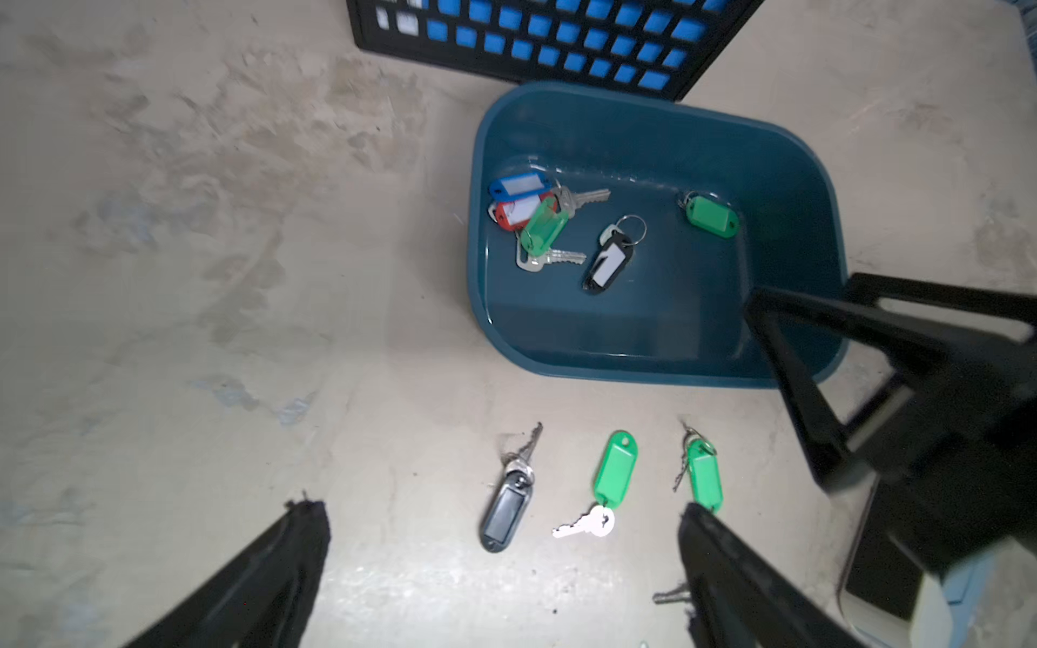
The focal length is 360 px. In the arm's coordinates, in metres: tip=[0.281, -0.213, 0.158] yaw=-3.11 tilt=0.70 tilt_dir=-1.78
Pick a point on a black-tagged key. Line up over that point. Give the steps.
Black-tagged key: at (613, 257)
Where the gripper would land: (459, 447)
Error right in the picture ~ 0.109 m
Error up in the picture ~ 0.122 m
Picture right, in the arm's axes = (cos(yaw), sin(yaw)) = (cos(-3.11), sin(-3.11)) = (-1.000, -0.032)
Picture up, in the arm's axes = (-sin(yaw), cos(yaw)) = (0.032, -1.000)
Move = error right * picture right + error up * picture up = 0.109 * (-1.000, -0.032) + 0.122 * (0.032, -1.000) = (-0.105, -0.125) m
Goal = tip + move = (0.281, -0.213) + (-0.105, -0.125) = (0.176, -0.338) m
Length of the move = sqrt((-0.105)**2 + (-0.125)**2) = 0.163 m
Lined up before the move (within 0.02 m)? 0.163 >= 0.02, so no
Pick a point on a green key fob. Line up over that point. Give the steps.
Green key fob: at (621, 453)
Where the gripper would land: (459, 447)
Error right in the picture ~ 0.110 m
Error up in the picture ~ -0.006 m
Picture right, in the arm's axes = (cos(yaw), sin(yaw)) = (cos(-3.11), sin(-3.11)) = (-1.000, -0.032)
Picture up, in the arm's axes = (-sin(yaw), cos(yaw)) = (0.032, -1.000)
Move = error right * picture right + error up * picture up = 0.110 * (-1.000, -0.032) + (-0.006) * (0.032, -1.000) = (-0.110, 0.002) m
Goal = tip + move = (0.281, -0.213) + (-0.110, 0.002) = (0.171, -0.211) m
Length of the move = sqrt((-0.110)**2 + 0.002**2) = 0.110 m
Lined up before the move (within 0.02 m)? 0.110 >= 0.02, so no
